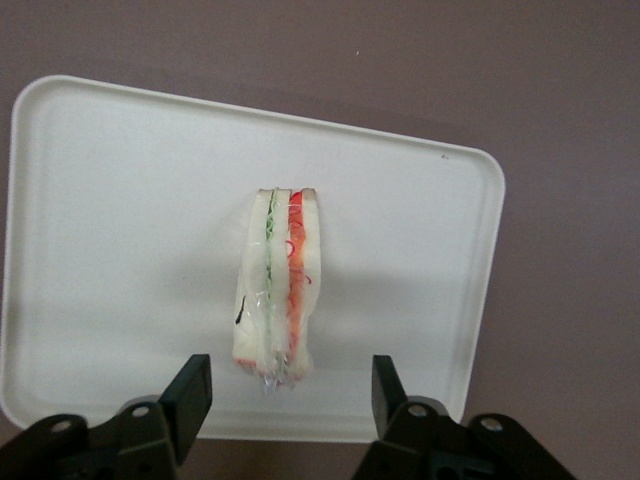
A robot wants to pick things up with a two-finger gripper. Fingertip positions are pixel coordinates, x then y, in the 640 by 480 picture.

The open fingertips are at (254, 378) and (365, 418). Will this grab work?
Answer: No

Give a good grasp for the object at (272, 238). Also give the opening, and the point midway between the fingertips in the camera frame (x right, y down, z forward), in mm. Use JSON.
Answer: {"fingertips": [[232, 368], [340, 311]], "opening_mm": 78, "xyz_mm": [-23, 61, 250]}

